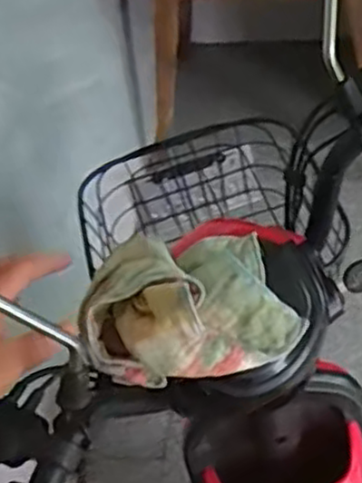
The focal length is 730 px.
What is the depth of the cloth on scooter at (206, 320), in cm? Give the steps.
Opposite edges: (77, 323), (309, 323)
Real size ≈ 18.3 cm
Apparent size = 309 - 77 = 232 px
Distance from the camera = focal length × real size / apparent size = 730 × 18.3 / 232 = 57.6 cm
